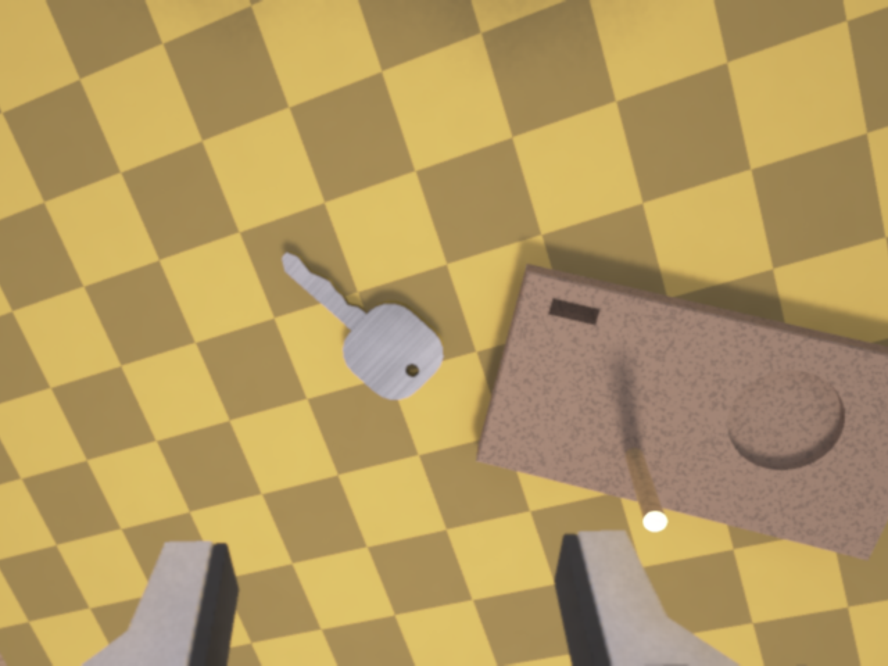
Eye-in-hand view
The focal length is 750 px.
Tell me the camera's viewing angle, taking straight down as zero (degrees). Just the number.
19

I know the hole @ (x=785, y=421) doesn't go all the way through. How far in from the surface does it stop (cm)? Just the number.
0.3

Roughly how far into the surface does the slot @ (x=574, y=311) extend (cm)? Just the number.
0.7

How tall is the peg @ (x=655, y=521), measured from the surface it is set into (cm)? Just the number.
3.2

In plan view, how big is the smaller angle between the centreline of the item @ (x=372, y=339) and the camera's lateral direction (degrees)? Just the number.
43

